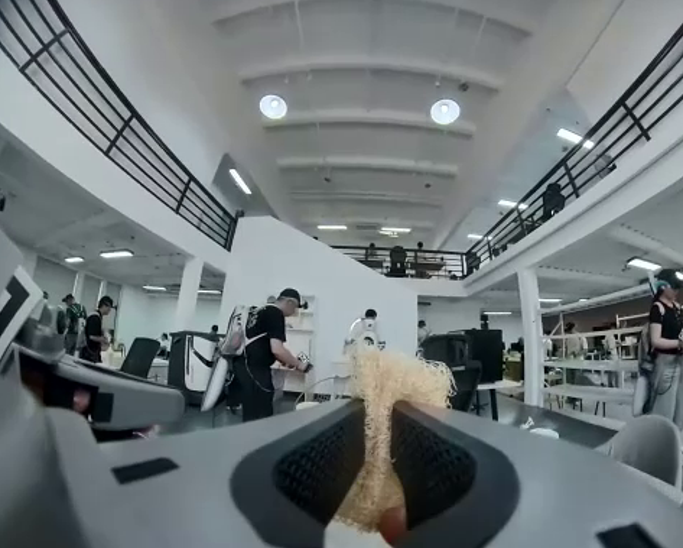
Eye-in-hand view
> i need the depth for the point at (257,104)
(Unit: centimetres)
423.6cm.
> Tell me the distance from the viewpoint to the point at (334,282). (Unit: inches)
155.1in.
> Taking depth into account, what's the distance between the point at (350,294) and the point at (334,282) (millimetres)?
356mm.
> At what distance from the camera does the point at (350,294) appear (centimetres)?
387.2cm.
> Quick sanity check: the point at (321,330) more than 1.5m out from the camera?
Yes.
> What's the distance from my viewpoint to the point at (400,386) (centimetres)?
9.2cm.
